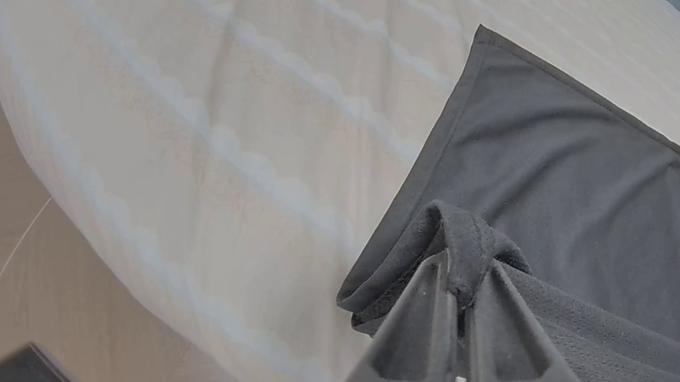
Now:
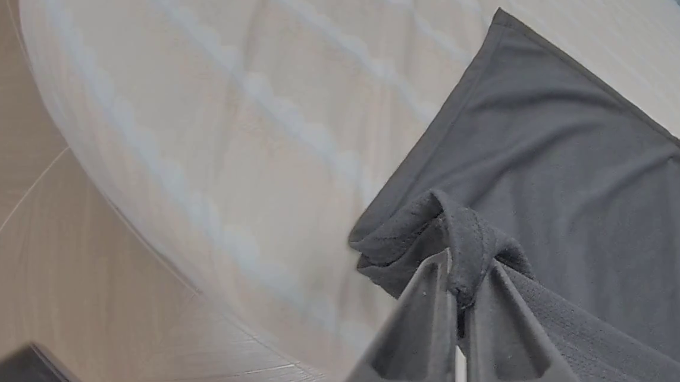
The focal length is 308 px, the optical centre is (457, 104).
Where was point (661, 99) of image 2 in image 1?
[655, 102]
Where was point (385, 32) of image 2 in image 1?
[360, 65]
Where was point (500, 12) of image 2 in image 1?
[481, 29]
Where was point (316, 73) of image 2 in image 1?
[287, 121]
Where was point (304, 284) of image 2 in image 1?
[294, 351]
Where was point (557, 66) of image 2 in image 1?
[545, 82]
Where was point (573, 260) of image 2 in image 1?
[575, 293]
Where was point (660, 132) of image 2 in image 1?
[656, 139]
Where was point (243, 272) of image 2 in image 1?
[230, 343]
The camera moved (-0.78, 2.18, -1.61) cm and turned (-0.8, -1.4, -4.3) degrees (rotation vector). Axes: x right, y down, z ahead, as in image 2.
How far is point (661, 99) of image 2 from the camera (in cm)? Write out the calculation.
Same point in image 1: (655, 102)
Lens distortion: too large to triangulate
Depth: about 43.6 cm
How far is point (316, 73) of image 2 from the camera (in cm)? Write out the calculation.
Same point in image 1: (287, 121)
Lens distortion: too large to triangulate
Depth: about 20.4 cm
